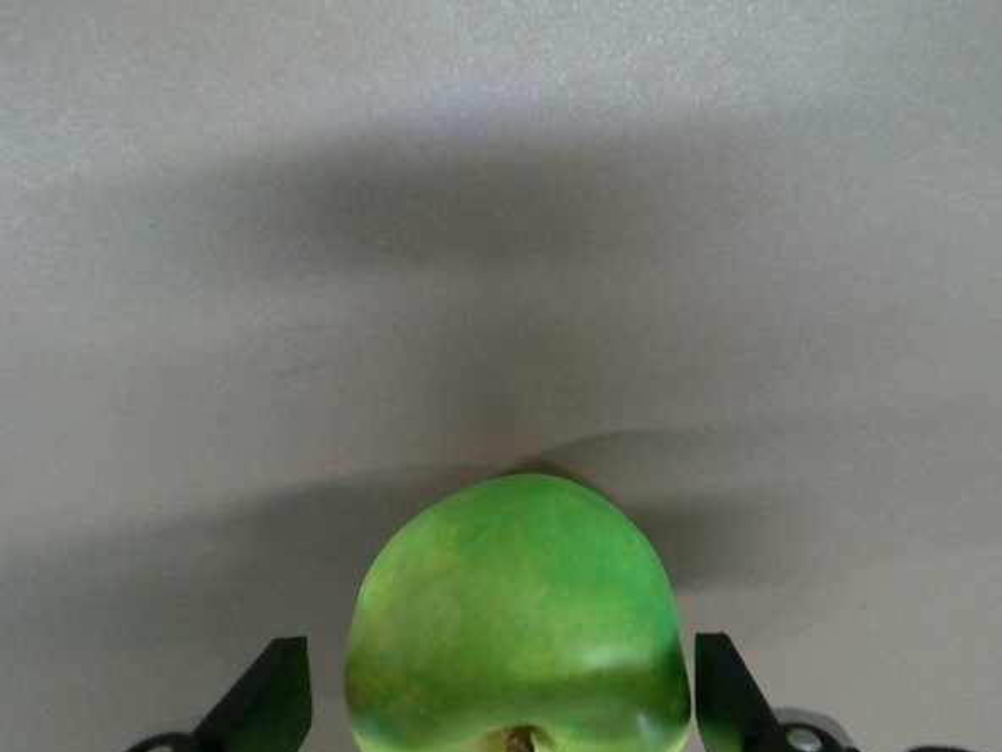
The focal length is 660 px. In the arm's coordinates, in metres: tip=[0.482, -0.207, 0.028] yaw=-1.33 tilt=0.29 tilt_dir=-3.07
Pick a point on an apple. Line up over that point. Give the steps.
Apple: at (517, 678)
Where the gripper would land: (502, 647)
Offset right in the image ≈ 0.007 m
Offset up in the image ≈ 0.023 m, ignoring height (the point only appears below the landing spot because of the viewpoint)
Image right, in the arm's axes = (cos(yaw), sin(yaw)) = (cos(-1.33), sin(-1.33)) = (0.238, -0.971)
Image up, in the arm's axes = (-sin(yaw), cos(yaw)) = (0.971, 0.238)
Move = offset right × image right + offset up × image up = 0.007 × (0.238, -0.971) + 0.023 × (0.971, 0.238) = (0.024, -0.001) m
New position = tip + move = (0.482, -0.207) + (0.024, -0.001) = (0.506, -0.208) m
Length of the move = √(0.024² + (-0.001)²) = 0.024 m
Already lined up (within 0.02 m)? 0.024 ≥ 0.02, so no
